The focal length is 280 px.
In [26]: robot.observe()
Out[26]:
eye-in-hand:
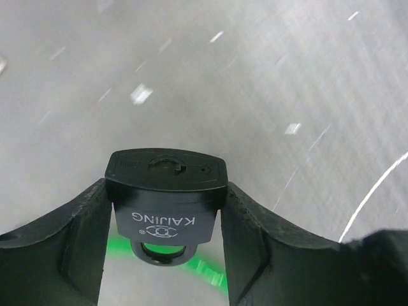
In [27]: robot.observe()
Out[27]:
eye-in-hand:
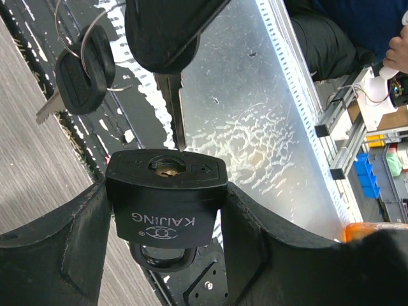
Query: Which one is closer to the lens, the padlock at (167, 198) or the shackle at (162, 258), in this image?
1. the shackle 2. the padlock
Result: 2.
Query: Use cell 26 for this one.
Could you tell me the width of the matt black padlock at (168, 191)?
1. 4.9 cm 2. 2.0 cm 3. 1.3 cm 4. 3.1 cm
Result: 1.
